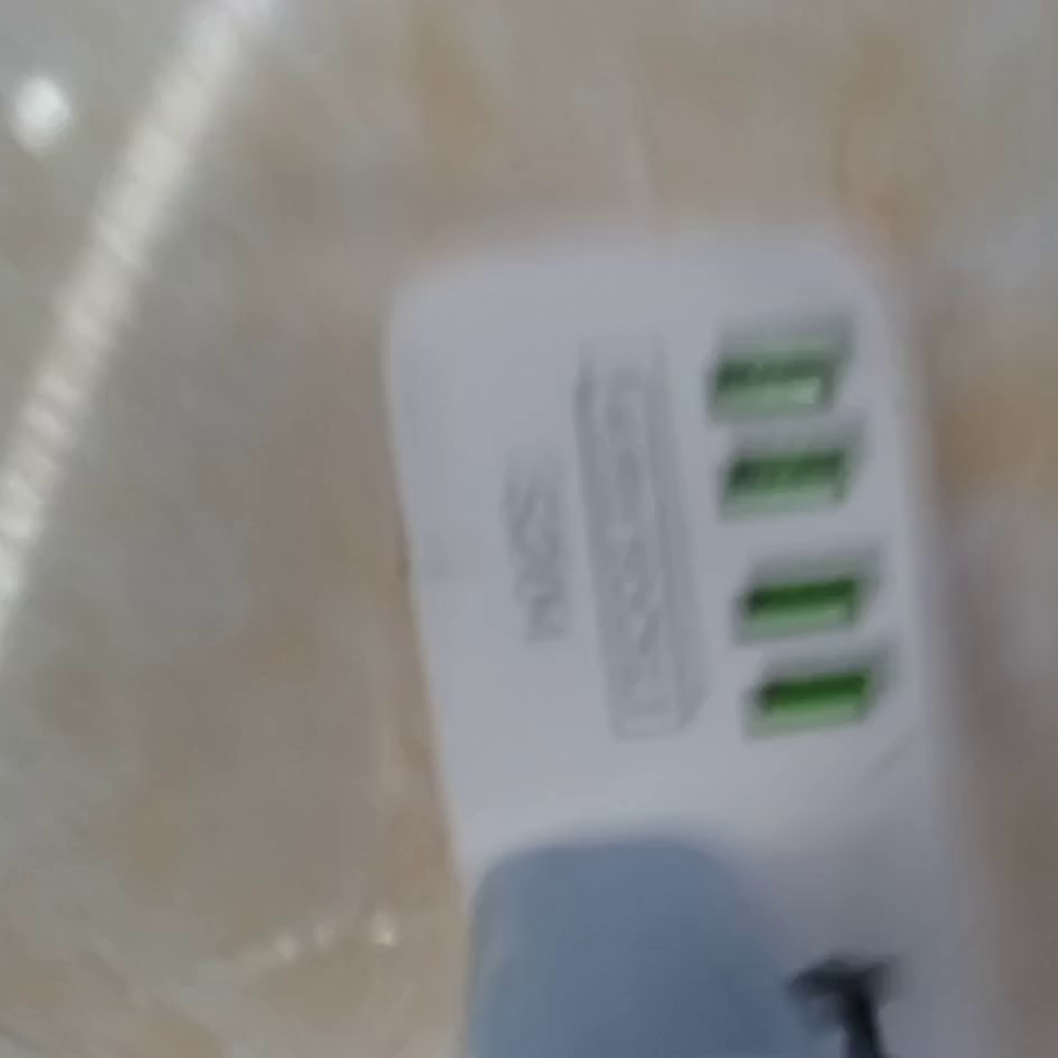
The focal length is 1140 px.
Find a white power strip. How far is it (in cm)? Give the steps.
Pixel: (657, 435)
Edges: (429, 678), (936, 634)
Apparent size = √((936 − 429)² + (678 − 634)²) = 509 px
Physical size ≈ 6.0 cm
Distance from the camera = focal length × physical size ÷ apparent size = 1140 × 6.0 ÷ 509 = 13.4 cm
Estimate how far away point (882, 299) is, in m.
0.13
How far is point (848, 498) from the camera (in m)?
0.13
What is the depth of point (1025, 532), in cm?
13.4
